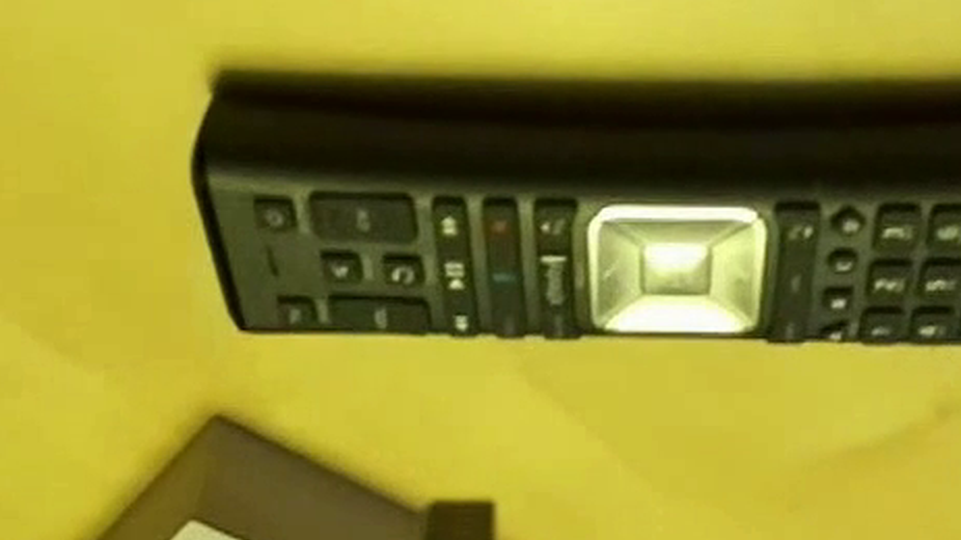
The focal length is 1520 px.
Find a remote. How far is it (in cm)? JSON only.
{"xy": [430, 208], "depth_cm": 28.5}
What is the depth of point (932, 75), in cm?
28.5
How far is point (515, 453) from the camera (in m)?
0.375
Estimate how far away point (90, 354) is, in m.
0.359
